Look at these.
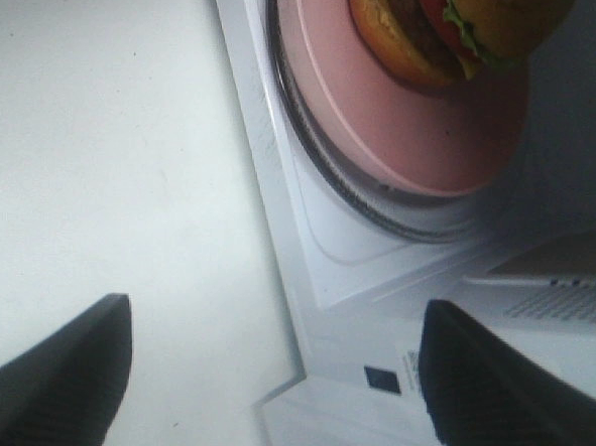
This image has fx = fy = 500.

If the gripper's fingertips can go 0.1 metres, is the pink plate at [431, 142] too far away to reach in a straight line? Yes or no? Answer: yes
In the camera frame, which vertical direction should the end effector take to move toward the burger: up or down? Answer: up
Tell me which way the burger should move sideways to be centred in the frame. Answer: left
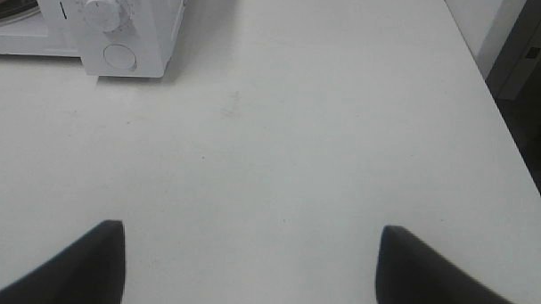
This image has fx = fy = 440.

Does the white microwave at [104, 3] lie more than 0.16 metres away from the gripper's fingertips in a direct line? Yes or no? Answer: yes
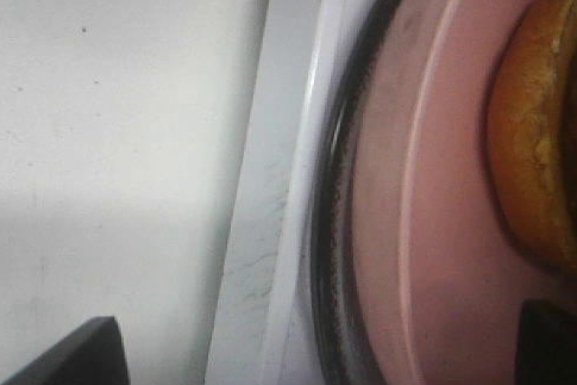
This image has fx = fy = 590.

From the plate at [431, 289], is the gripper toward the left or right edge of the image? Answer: left
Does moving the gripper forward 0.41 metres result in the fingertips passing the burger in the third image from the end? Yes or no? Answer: yes
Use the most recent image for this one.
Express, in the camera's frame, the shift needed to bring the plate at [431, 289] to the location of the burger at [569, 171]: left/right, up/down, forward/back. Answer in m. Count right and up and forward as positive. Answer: (0.037, 0.038, -0.019)
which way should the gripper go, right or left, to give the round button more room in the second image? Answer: right
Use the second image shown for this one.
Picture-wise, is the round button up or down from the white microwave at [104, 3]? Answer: down
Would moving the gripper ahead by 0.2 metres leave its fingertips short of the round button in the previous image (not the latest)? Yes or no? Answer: yes
